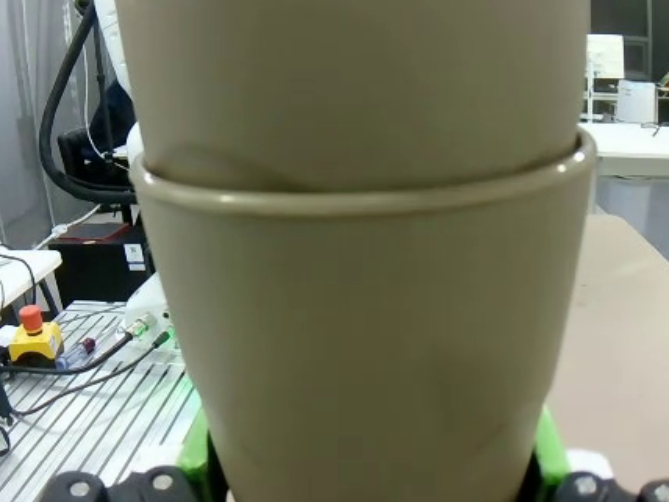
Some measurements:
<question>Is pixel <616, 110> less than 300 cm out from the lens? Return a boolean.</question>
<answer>False</answer>
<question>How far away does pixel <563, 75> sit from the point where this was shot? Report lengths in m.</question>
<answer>About 0.065 m</answer>
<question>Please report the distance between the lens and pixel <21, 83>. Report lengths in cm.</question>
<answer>About 332.9 cm</answer>
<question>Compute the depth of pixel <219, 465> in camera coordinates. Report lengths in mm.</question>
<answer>About 107 mm</answer>
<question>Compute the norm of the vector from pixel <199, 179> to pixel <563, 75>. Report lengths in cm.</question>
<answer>About 4.8 cm</answer>
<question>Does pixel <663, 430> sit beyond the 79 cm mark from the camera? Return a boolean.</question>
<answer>False</answer>
